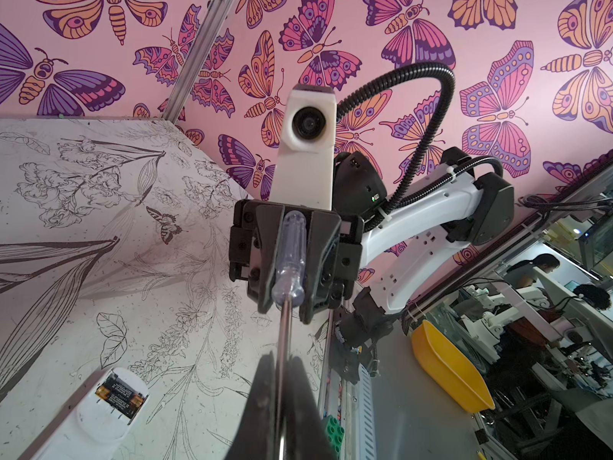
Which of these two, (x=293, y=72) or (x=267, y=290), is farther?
(x=293, y=72)

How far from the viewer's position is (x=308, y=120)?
16.8 centimetres

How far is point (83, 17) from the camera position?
0.43 meters

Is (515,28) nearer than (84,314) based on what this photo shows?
No

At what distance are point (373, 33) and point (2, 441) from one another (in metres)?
0.91

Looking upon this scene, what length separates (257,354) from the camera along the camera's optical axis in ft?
1.42

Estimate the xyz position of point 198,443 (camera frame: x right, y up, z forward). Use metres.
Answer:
(-0.128, -0.234, 0.296)

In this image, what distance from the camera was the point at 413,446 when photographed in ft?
1.82

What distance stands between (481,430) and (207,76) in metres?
1.23

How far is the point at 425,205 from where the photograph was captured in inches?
13.87

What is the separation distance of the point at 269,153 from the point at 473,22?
0.59 metres

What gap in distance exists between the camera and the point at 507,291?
799mm

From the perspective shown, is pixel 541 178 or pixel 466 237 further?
pixel 541 178

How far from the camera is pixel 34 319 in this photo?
25.7cm

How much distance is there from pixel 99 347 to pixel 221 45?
78.6 centimetres

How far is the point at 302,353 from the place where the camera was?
0.51m

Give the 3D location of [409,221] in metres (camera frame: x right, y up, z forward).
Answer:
(0.131, 0.011, 0.350)

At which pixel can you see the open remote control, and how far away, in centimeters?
(86, 432), 22.4 centimeters
